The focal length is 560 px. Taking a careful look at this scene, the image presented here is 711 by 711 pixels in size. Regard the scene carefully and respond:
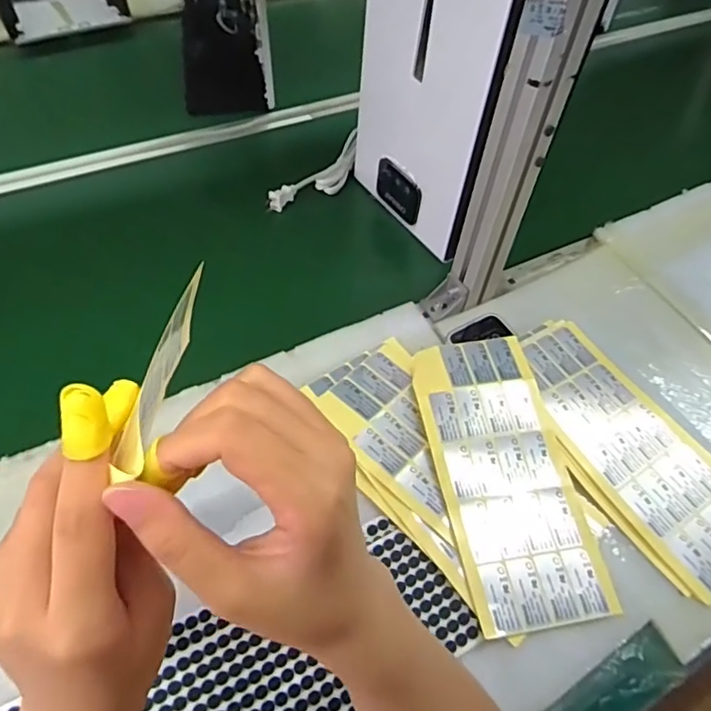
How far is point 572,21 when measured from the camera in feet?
1.354

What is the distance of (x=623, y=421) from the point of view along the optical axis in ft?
1.869

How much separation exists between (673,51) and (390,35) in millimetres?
788

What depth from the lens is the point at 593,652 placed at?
0.457 metres

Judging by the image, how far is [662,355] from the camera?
645 mm

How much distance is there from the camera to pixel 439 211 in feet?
2.228

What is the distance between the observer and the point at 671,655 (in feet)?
1.494

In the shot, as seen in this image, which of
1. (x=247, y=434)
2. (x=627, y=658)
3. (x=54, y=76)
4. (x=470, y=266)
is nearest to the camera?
(x=247, y=434)

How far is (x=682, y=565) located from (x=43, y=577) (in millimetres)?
507

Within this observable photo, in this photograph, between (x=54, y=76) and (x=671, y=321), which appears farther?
(x=54, y=76)

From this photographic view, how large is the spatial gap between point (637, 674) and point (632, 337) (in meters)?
0.364

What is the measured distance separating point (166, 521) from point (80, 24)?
3.649 ft

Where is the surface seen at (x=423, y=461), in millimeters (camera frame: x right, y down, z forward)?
(65, 100, 533)

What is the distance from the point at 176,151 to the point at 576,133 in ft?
2.624

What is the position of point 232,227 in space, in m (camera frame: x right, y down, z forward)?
(-0.203, -0.211, 0.926)

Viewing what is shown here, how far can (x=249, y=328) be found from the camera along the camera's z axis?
961 mm

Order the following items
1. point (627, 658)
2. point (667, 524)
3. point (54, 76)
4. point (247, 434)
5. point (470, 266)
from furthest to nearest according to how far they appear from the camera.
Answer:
point (54, 76)
point (470, 266)
point (667, 524)
point (627, 658)
point (247, 434)

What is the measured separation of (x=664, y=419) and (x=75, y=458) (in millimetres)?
579

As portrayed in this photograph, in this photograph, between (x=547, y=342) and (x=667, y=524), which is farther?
(x=547, y=342)

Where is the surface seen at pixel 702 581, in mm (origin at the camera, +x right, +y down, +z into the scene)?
(299, 195, 485)

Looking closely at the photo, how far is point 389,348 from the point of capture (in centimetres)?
61.3

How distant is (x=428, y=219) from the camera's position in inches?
27.74

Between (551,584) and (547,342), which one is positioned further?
(547,342)
